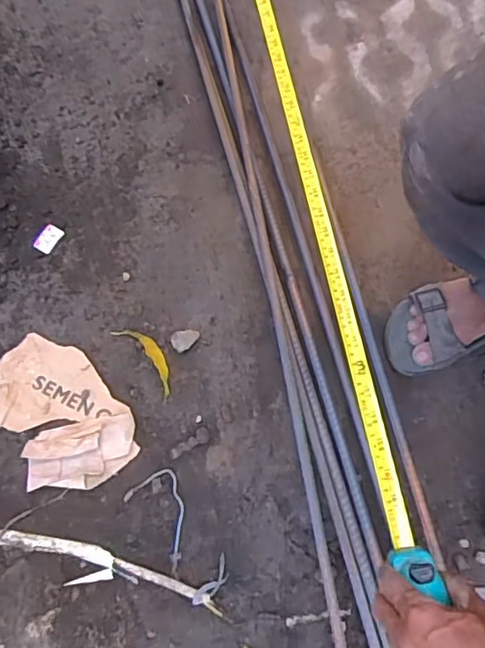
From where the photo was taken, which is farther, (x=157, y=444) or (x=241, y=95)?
(x=241, y=95)

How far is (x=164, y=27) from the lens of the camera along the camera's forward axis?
3.066ft

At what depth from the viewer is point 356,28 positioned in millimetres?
925

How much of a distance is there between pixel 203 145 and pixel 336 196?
0.23m

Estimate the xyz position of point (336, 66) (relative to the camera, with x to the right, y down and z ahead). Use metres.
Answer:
(0.160, -0.440, 0.907)

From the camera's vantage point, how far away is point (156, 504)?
2.251 feet

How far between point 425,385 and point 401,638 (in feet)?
1.36

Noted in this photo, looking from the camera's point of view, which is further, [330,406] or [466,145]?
[330,406]

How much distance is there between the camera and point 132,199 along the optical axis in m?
0.85

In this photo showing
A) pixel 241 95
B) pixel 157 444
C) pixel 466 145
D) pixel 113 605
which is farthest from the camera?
pixel 241 95

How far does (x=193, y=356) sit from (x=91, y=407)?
15.4 centimetres

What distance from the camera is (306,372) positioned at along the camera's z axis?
2.441 ft

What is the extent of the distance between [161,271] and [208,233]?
0.314 ft

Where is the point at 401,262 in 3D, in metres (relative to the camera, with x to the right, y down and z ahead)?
(0.242, -0.093, 0.805)

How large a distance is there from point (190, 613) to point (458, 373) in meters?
0.47

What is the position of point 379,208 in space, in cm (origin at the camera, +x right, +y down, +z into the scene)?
(21.2, -17.9, 82.3)

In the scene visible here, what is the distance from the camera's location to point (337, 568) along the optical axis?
2.244 feet

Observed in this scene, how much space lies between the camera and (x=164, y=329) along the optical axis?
0.78 metres

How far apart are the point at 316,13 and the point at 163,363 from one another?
26.51 inches

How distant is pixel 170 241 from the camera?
830mm

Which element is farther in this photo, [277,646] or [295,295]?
[295,295]

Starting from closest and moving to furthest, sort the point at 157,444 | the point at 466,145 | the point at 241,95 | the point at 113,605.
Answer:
the point at 466,145 → the point at 113,605 → the point at 157,444 → the point at 241,95

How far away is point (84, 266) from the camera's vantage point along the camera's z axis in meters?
0.81
